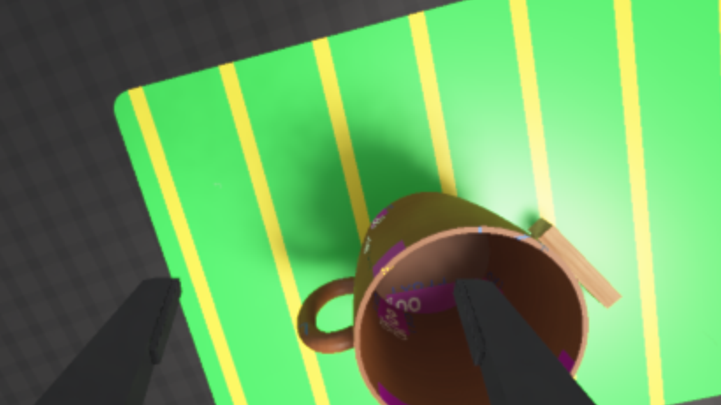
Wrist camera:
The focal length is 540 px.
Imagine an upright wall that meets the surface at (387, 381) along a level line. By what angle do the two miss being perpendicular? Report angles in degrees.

88°

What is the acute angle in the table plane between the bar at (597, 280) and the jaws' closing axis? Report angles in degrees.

43°

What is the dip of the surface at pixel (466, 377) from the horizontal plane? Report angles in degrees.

86°

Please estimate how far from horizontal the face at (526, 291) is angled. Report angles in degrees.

85°

